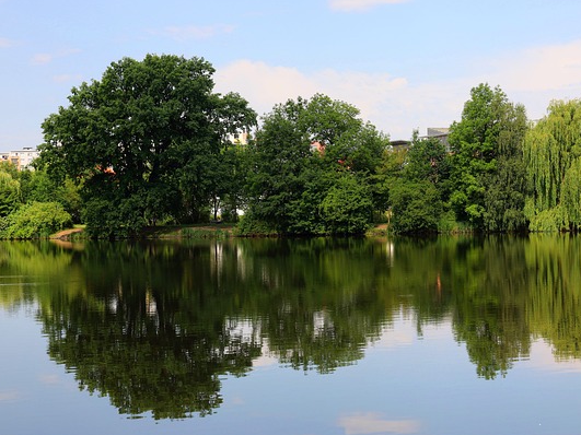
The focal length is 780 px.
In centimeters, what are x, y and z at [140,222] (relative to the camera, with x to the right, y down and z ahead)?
(-1131, 37, 5861)

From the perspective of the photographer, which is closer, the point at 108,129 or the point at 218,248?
the point at 218,248

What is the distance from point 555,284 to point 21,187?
5606cm

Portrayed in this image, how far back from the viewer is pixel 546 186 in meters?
53.3

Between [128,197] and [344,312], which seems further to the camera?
[128,197]

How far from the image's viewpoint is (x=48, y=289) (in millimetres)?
24743

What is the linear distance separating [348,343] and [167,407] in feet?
15.3

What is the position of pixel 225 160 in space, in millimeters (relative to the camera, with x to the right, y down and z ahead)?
(-4945, -4401, 59427)

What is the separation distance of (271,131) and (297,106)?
178 inches

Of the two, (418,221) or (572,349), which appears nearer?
(572,349)

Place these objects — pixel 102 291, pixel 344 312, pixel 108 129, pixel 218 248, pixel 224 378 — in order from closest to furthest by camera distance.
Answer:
pixel 224 378, pixel 344 312, pixel 102 291, pixel 218 248, pixel 108 129

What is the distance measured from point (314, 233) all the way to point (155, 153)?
14.1 meters

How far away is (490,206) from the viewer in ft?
183

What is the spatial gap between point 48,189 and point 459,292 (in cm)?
5362

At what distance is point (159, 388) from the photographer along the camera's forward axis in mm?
11519

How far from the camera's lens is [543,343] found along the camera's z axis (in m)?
13.9

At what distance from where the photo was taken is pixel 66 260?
125 feet

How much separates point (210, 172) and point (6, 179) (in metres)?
21.2

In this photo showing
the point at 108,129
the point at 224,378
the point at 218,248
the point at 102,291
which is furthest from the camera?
the point at 108,129

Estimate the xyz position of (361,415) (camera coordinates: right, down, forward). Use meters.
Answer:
(0.92, 2.58, 10.07)

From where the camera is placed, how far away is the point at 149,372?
12514 millimetres

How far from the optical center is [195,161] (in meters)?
57.1

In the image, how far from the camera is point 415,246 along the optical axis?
144 ft
